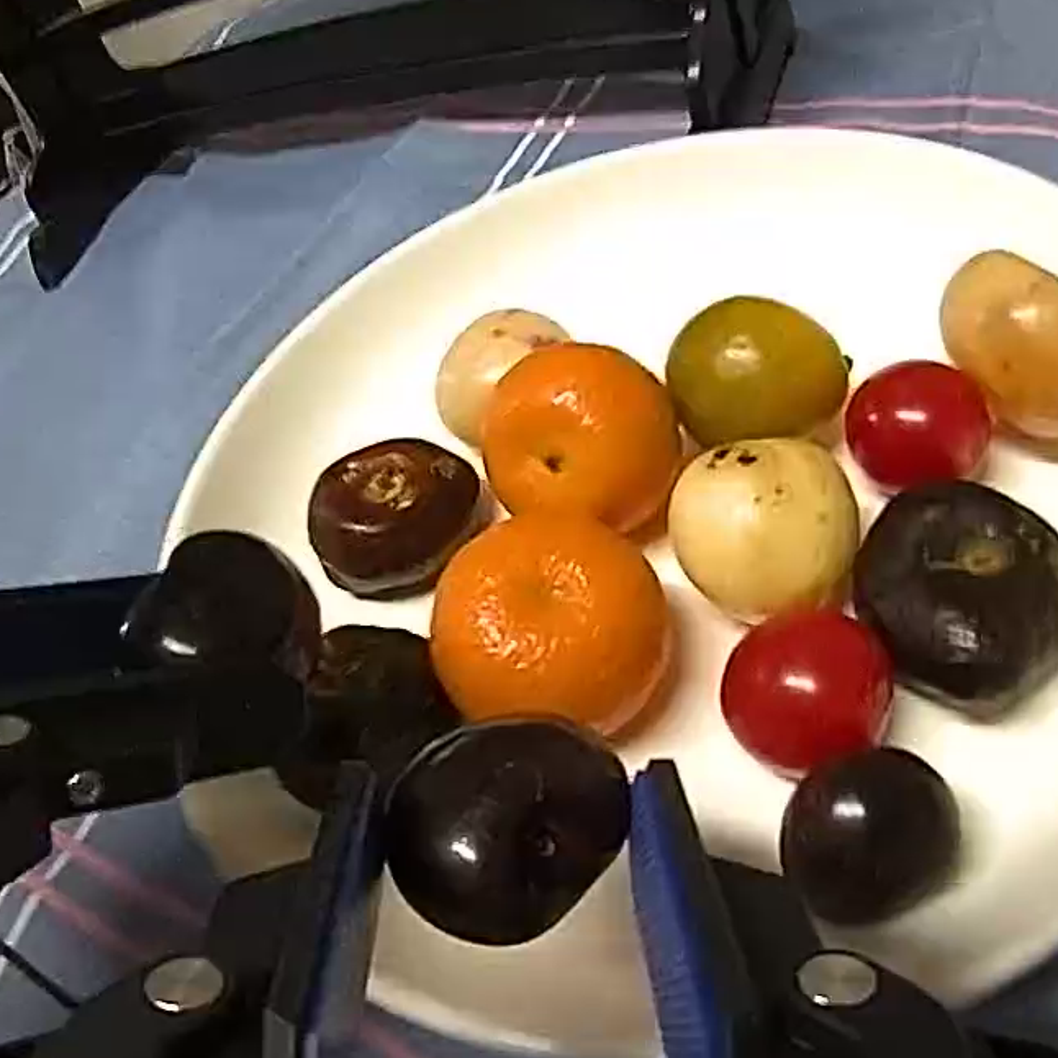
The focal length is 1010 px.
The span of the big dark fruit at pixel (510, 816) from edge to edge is 0.026m.
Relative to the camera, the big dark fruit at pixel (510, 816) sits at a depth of 0.118m.
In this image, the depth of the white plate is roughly 0.261m.
